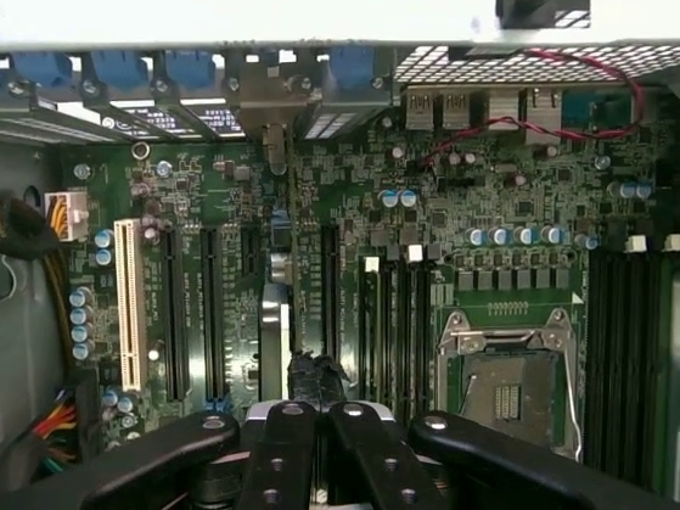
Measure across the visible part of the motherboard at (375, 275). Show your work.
True size: about 27.4 cm
Opposite edges: (70, 268), (588, 280)
Apparent size = sqrt((588 - 70)^2 + (280 - 268)^2) = 518 px
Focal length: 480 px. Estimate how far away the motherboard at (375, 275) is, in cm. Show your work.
Distance = focal length * true size / apparent size = 480 * 27.4 / 518 = 25.4 cm
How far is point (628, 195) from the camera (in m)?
0.24
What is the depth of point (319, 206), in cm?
24.7
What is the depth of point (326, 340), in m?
0.25
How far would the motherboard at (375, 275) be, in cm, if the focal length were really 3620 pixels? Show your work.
Distance = focal length * true size / apparent size = 3620 * 27.4 / 518 = 191.5 cm
